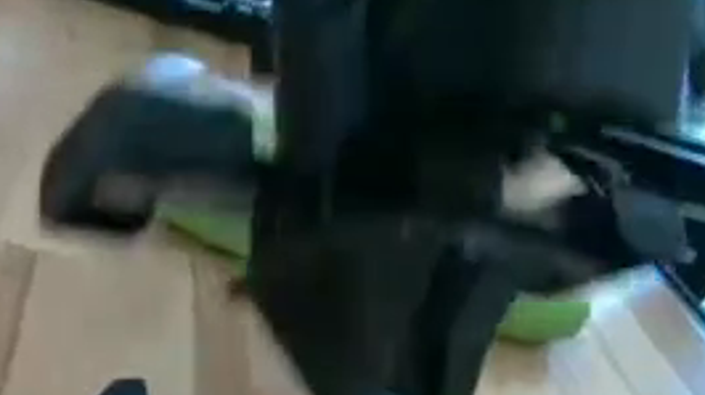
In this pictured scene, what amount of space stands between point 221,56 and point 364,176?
18.74 inches

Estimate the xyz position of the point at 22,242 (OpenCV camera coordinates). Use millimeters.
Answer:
(-142, 19, 354)

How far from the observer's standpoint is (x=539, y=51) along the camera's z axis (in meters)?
0.19

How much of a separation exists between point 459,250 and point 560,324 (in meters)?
0.24

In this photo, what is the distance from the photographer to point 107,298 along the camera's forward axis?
13.49 inches

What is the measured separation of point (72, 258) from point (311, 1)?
18.9cm

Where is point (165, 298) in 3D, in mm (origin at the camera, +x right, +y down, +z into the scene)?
(-80, 43, 359)

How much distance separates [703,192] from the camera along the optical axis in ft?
2.91

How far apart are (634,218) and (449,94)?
0.09 m

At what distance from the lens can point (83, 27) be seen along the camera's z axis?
2.032 feet

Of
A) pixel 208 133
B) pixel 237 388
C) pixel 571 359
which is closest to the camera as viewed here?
pixel 208 133

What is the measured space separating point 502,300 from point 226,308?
165mm

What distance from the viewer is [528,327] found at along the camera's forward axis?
0.44 meters

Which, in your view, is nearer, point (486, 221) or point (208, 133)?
point (208, 133)

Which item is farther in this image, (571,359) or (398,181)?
(571,359)

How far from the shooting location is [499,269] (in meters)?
0.24

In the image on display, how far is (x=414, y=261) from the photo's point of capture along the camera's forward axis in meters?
0.23

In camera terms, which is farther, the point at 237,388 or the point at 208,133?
the point at 237,388

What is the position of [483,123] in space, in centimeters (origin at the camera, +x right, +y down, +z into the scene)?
(3.0, -1.7, 21.7)

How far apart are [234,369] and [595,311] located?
252 mm

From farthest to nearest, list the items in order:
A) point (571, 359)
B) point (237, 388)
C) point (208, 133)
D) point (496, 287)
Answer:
point (571, 359) > point (237, 388) > point (496, 287) > point (208, 133)

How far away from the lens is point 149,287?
0.36m

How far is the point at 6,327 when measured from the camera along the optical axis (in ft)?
0.99
